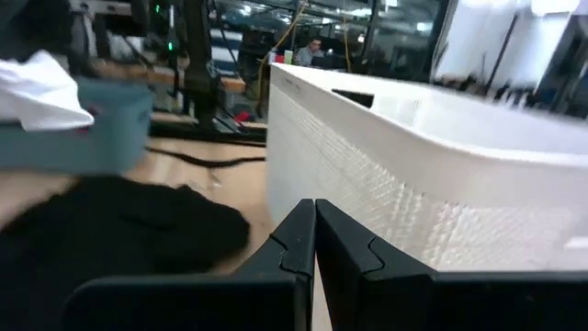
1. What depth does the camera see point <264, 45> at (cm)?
395.1cm
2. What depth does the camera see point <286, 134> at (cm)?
34.5cm
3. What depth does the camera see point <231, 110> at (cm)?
78.9cm
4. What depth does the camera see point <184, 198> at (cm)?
38.0cm
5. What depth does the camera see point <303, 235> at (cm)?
7.5cm
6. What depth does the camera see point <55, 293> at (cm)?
22.3cm
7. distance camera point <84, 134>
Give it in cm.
45.0cm
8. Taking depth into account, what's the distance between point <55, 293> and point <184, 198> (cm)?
17.1cm
